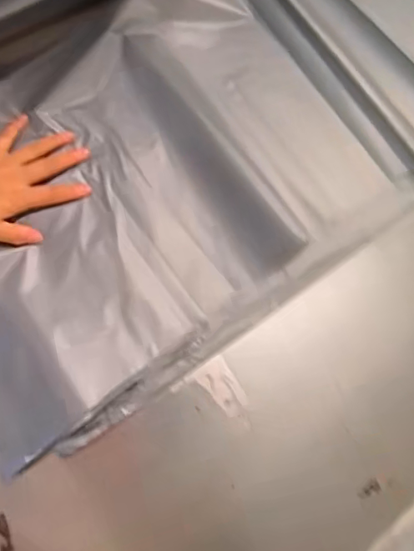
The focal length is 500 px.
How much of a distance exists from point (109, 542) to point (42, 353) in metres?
0.306

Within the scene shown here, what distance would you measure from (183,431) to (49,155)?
0.413m

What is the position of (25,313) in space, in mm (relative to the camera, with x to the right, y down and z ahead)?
(-178, 30, 498)

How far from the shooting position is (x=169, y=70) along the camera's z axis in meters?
0.539

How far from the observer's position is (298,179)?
548 millimetres

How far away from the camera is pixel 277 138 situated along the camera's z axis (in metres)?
0.553

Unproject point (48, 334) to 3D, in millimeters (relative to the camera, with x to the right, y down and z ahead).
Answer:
(-153, 49, 495)

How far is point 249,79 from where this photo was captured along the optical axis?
55.2 cm

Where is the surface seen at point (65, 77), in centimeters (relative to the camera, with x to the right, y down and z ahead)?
(-16.5, -23.3, 53.8)

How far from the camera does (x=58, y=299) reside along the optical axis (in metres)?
0.503

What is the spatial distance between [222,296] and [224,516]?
31.5cm

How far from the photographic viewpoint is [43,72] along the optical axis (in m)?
0.537

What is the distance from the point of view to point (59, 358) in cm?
49.1

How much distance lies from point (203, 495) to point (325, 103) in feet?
1.639

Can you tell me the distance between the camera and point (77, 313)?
0.501 meters

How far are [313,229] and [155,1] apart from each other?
0.318 metres

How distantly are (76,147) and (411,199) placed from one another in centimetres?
36.1

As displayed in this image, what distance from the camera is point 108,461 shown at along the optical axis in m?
0.722
